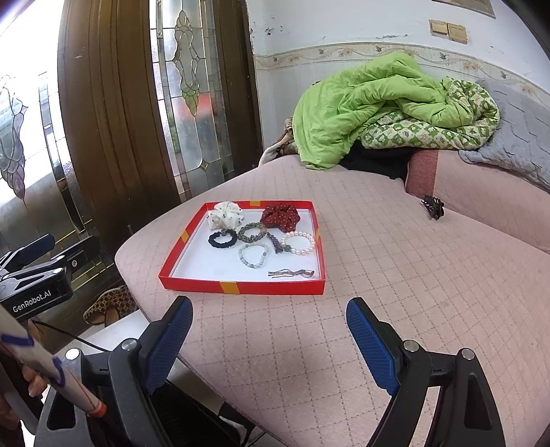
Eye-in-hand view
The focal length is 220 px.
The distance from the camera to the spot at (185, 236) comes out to 0.431 m.
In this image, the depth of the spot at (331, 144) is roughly 0.746 m.
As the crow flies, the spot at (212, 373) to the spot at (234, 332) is 0.066 m.
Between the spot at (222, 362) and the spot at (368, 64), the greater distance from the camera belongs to the spot at (368, 64).
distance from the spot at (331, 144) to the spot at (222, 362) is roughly 0.738 m
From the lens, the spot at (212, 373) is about 0.227 m away.
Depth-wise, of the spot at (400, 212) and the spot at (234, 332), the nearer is the spot at (234, 332).
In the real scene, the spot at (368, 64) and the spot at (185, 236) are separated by 0.905 m, point to point.
